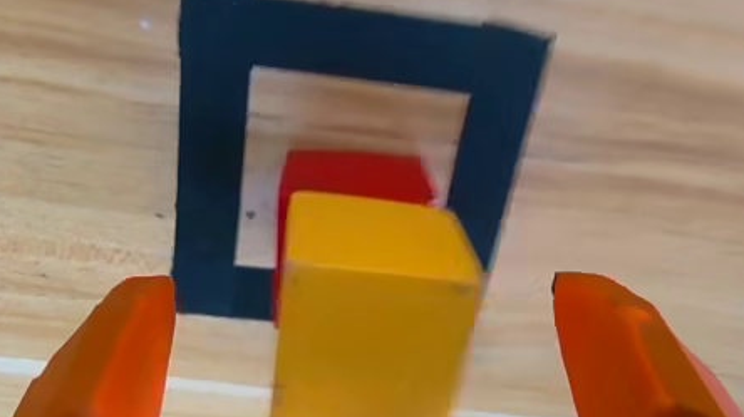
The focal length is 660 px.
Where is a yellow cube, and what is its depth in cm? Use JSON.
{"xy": [382, 275], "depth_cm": 12.4}
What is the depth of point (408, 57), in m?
0.184
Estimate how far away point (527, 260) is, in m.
0.211
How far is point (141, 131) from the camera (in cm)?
19.2
